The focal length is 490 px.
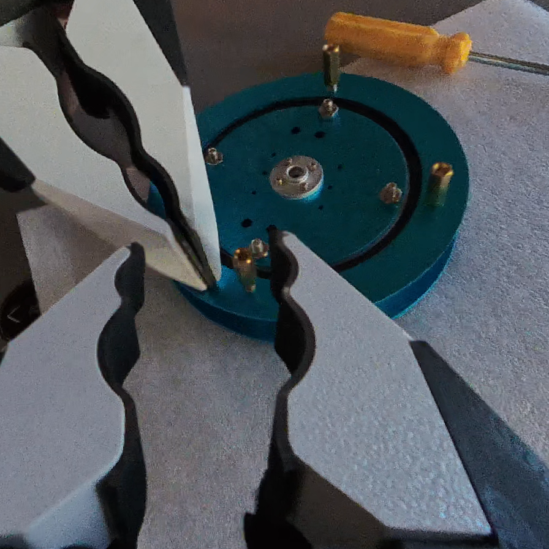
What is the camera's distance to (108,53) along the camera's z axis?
15.0 centimetres

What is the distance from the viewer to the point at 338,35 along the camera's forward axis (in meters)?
0.258

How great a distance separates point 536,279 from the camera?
0.187 metres

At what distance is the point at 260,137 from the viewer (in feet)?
0.682

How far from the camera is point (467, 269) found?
0.193 meters

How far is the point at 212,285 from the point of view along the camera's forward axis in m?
0.171

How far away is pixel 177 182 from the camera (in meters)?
0.156

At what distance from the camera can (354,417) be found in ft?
0.265
